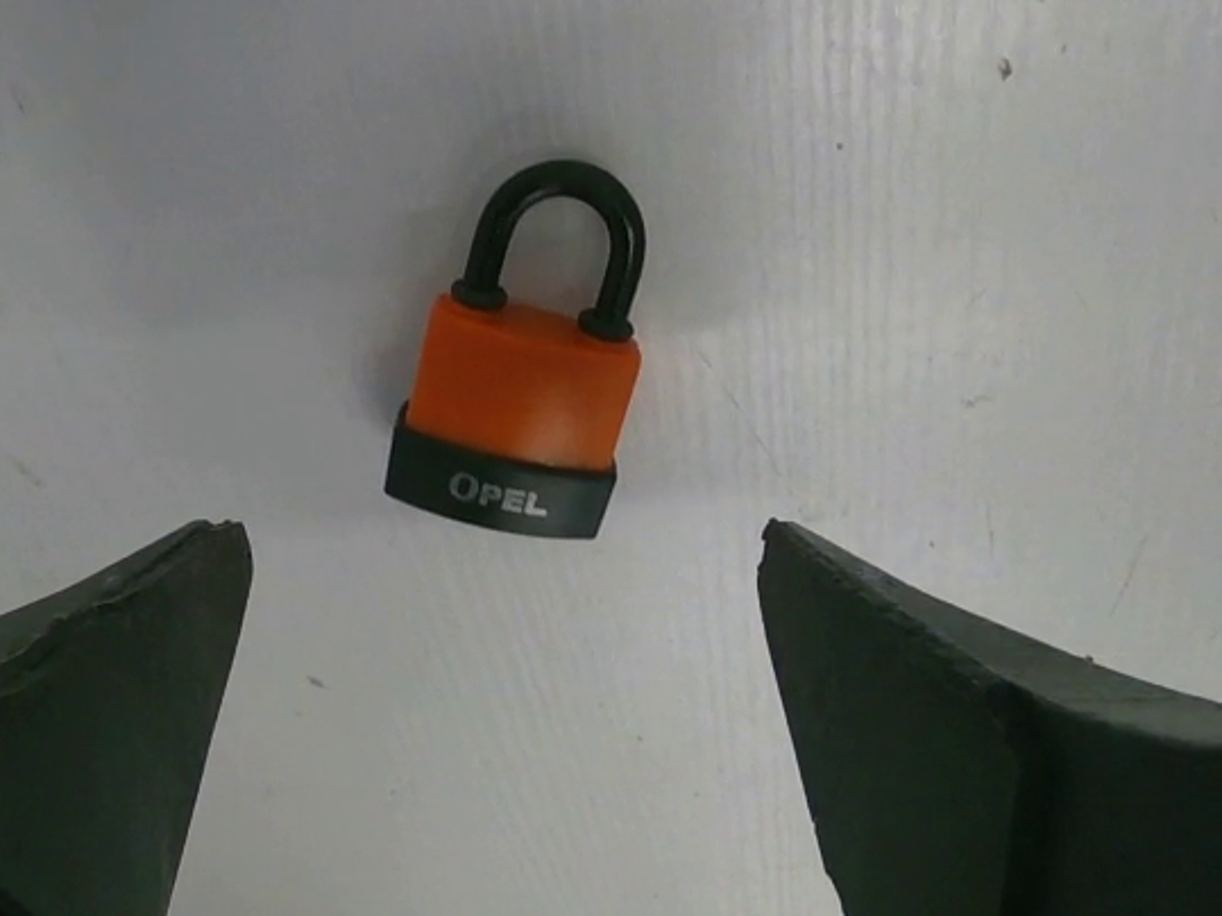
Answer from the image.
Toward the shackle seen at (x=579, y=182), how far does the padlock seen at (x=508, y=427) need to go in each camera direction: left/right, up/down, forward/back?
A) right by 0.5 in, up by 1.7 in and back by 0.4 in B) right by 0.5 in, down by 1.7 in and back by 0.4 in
A
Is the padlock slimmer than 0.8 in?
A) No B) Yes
A
